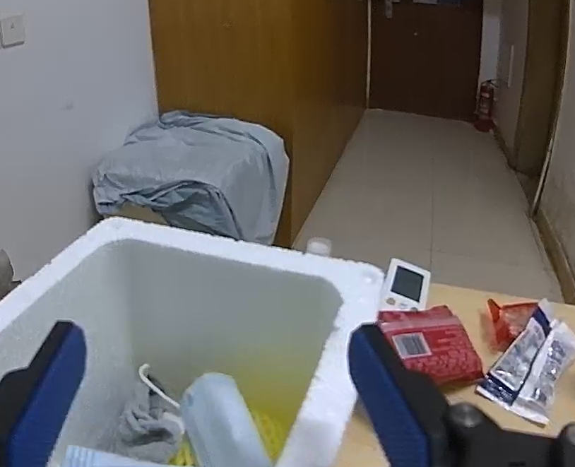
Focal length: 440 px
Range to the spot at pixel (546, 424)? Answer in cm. Around 30.1 cm.
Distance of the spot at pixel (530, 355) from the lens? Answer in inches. Around 13.7 in.
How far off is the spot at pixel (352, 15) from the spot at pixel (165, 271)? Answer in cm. Around 290.3 cm.
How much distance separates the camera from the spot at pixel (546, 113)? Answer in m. Around 2.421 m.
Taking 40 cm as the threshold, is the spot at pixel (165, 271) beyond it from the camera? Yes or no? No.
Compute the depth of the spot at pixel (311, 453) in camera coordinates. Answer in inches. Around 5.1 in.
